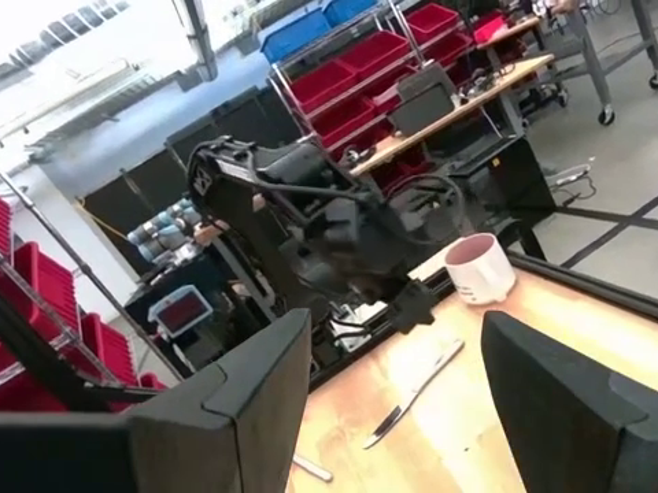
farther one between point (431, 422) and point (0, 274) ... point (0, 274)
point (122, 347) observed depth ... 1.88 m
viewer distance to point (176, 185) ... 3.93 m
